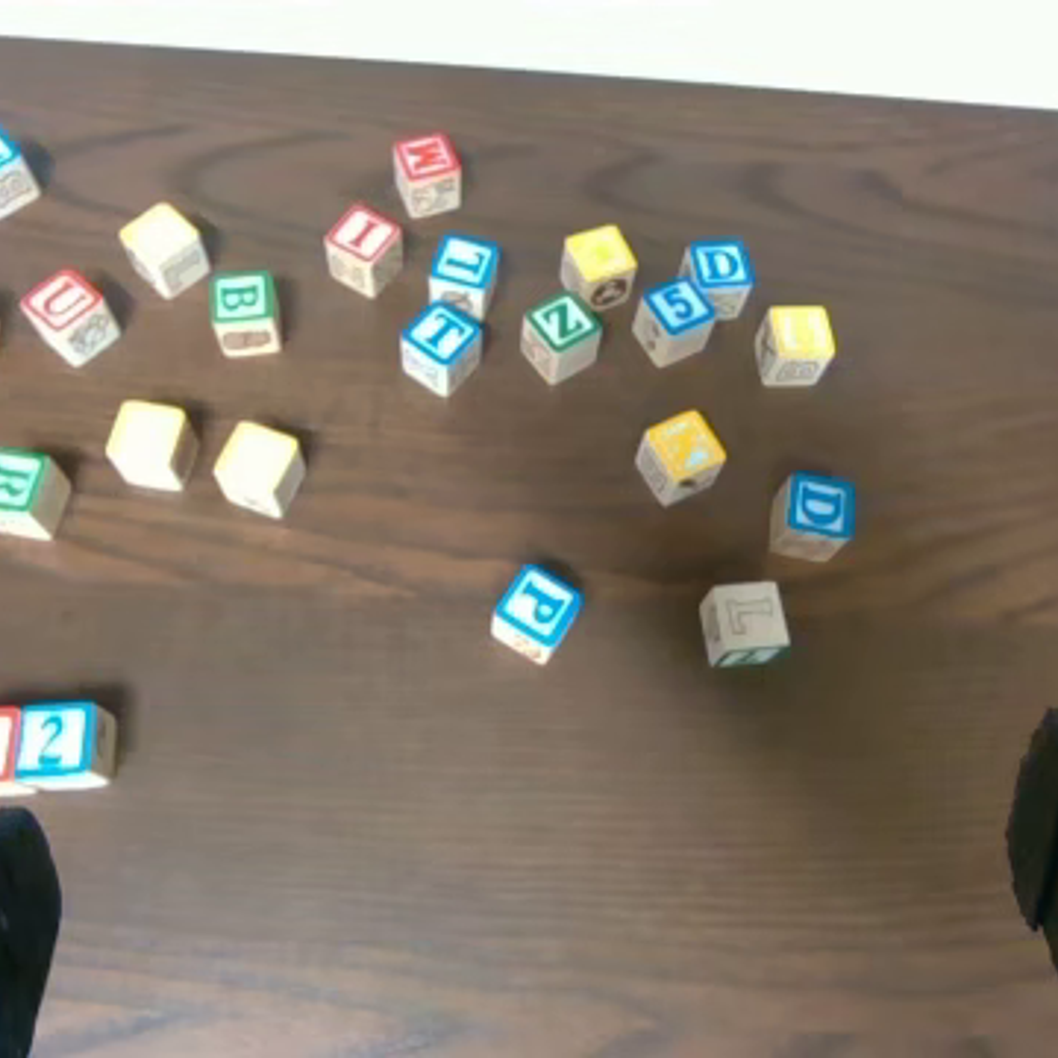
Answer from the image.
If a finger tracing straight across the picture must touch the yellow cube at (601, 263) before the green-printed cube at (19, 498), does it start from the left or right? Format: JSON Answer: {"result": "right"}
Ranked by vertical place in the image, with rank 1 nearest the top edge, which of the green-printed cube at (19, 498) or the yellow cube at (601, 263) has the lower-numbered rank? Format: JSON Answer: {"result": "the yellow cube"}
If the yellow cube at (601, 263) and the green-printed cube at (19, 498) were swept leftward together in the camera's view, which of the green-printed cube at (19, 498) or the yellow cube at (601, 263) would be at the back, liable to be bumped from behind? Format: JSON Answer: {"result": "the yellow cube"}
